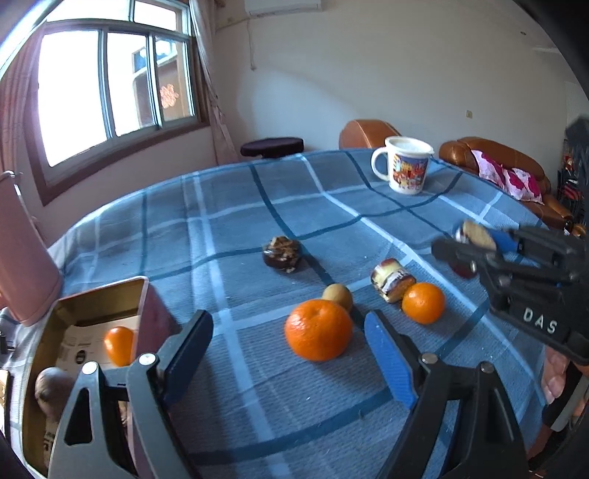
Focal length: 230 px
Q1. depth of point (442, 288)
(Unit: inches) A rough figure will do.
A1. 7 in

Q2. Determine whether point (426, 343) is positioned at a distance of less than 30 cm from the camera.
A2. Yep

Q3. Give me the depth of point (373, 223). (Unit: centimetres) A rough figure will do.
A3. 29 cm

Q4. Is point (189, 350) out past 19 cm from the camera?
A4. Nope

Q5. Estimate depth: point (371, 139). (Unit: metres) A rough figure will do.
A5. 1.15 m

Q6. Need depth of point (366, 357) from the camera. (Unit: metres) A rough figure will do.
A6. 0.15 m

